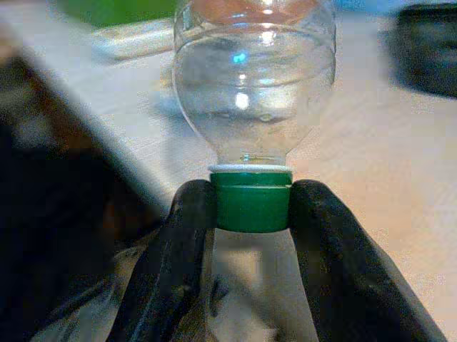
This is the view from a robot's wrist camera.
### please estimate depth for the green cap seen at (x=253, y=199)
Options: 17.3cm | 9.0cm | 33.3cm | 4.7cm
9.0cm

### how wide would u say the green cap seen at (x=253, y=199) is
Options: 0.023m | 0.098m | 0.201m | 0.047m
0.023m

